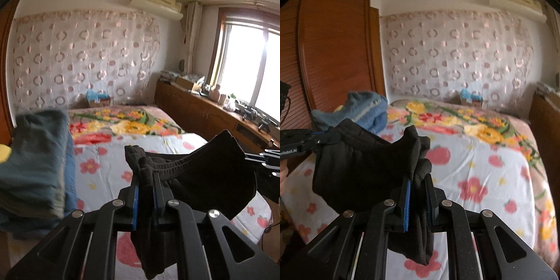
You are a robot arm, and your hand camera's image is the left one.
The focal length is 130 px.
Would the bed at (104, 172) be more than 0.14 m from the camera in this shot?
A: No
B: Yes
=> B
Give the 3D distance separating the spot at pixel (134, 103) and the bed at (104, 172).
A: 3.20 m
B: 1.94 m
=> B
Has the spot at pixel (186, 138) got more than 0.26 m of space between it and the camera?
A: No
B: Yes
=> B
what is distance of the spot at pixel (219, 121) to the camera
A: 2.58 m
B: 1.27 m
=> B
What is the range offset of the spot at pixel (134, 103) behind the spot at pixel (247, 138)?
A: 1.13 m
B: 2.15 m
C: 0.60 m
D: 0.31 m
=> A
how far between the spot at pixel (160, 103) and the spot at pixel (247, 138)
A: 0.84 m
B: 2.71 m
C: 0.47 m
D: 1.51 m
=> D
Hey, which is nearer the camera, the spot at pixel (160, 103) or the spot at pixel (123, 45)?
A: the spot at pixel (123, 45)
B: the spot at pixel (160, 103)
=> A
